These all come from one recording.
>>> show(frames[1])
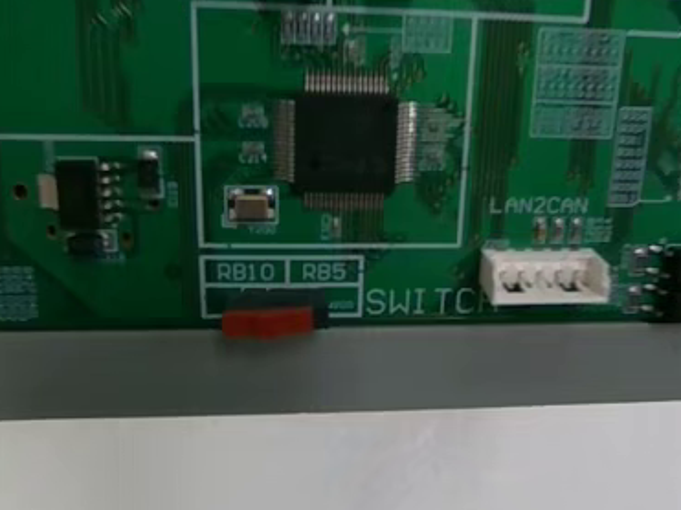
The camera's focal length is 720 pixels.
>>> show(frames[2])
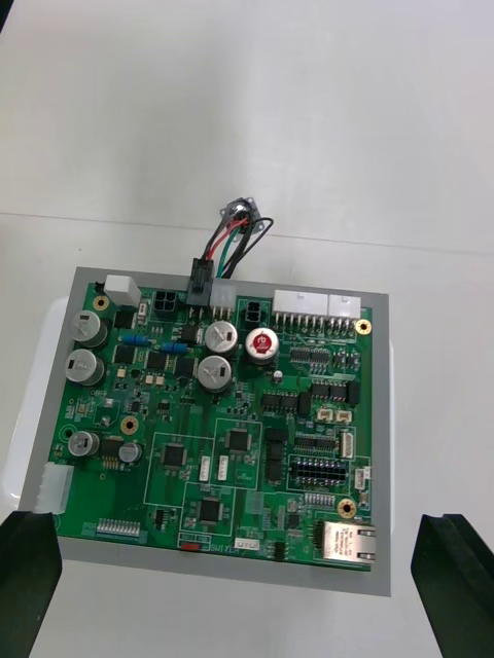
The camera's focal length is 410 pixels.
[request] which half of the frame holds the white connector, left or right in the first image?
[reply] right
